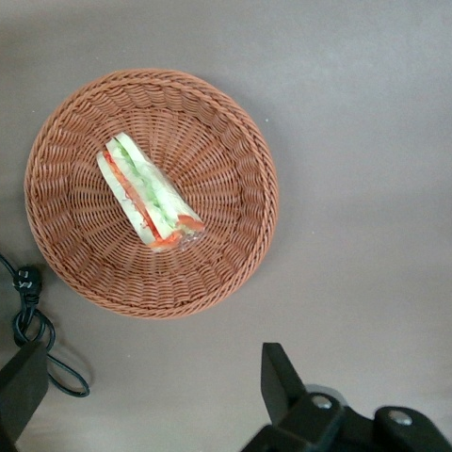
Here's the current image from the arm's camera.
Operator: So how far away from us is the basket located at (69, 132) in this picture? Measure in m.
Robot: 0.416 m
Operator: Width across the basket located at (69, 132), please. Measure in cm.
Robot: 28.6 cm
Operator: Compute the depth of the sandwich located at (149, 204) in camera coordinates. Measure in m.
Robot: 0.365 m
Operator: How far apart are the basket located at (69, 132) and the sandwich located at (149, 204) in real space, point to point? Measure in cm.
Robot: 13.9 cm
